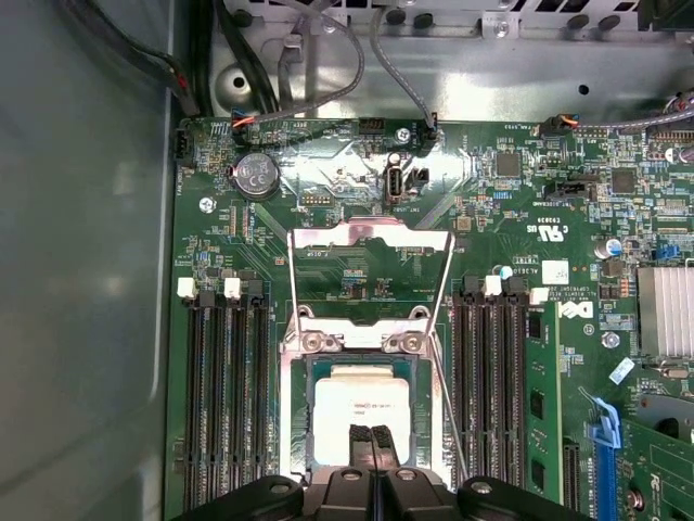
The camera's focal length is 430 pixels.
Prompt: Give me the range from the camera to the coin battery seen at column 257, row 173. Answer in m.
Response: 0.203 m

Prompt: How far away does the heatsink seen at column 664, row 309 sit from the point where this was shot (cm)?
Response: 19.7 cm

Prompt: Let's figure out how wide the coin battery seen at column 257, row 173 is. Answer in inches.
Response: 0.9 in

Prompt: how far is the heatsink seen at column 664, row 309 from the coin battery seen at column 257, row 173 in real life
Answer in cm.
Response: 20.1 cm

